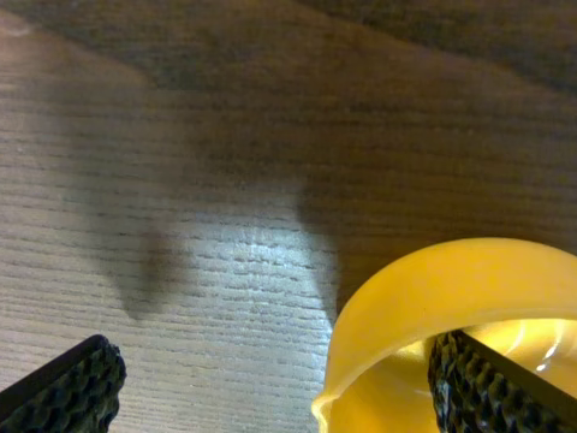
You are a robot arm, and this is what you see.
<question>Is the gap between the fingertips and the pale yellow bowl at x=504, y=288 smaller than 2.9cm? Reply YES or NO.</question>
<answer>NO.</answer>
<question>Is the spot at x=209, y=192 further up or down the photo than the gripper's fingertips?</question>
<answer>Up.</answer>
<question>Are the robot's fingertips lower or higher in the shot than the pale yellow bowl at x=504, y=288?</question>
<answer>Lower.</answer>
